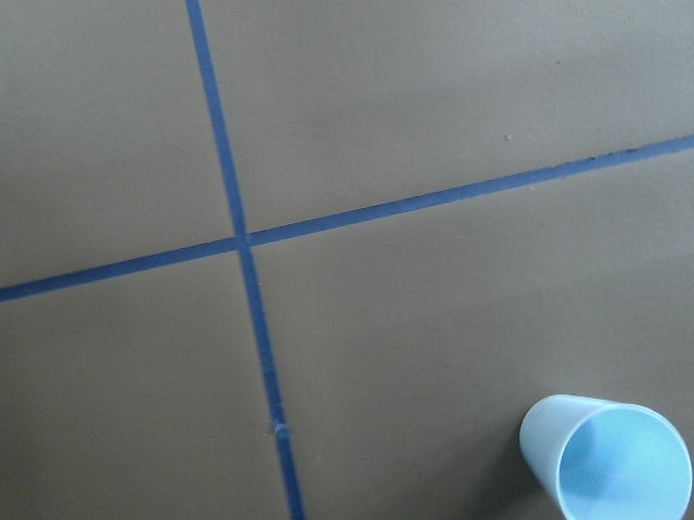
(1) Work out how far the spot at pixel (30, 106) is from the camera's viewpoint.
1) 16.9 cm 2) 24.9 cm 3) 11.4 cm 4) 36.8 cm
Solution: 4
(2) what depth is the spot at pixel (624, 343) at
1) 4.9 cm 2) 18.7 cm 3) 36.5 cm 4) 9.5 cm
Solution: 3
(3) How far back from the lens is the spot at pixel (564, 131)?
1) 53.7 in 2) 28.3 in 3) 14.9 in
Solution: 3
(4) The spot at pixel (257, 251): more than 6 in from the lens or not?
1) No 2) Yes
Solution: 2
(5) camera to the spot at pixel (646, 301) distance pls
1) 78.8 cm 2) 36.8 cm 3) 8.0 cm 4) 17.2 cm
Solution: 2
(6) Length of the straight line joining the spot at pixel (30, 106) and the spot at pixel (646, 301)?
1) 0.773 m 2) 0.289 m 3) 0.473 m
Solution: 3
